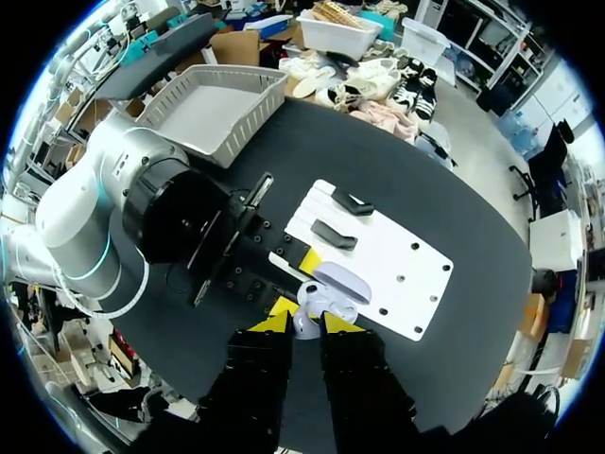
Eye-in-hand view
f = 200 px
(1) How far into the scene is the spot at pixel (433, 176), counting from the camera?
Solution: The camera is 0.340 m from the spot at pixel (433, 176).
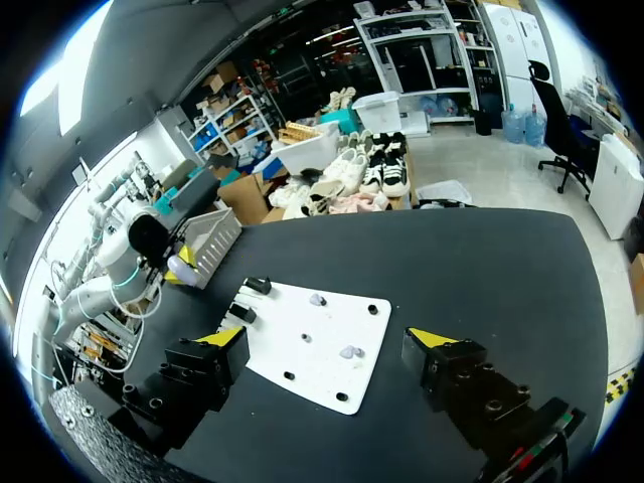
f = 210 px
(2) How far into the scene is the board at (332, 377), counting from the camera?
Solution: The camera is 0.232 m from the board at (332, 377).
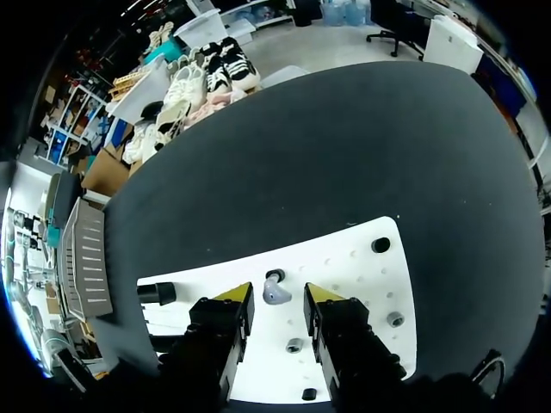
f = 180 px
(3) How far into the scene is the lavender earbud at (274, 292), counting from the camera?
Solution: The camera is 0.102 m from the lavender earbud at (274, 292).
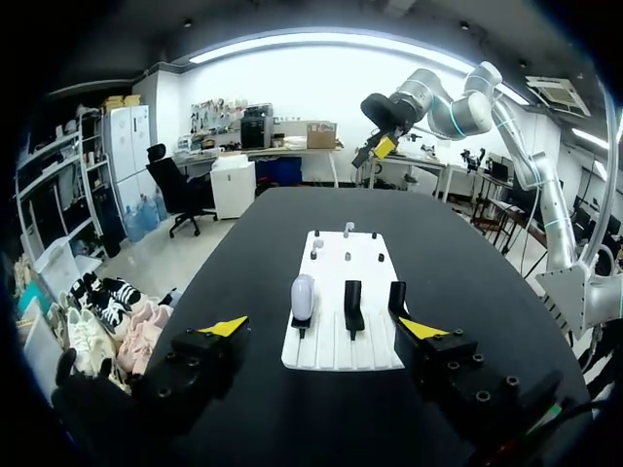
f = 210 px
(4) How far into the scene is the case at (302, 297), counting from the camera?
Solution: The camera is 0.215 m from the case at (302, 297).
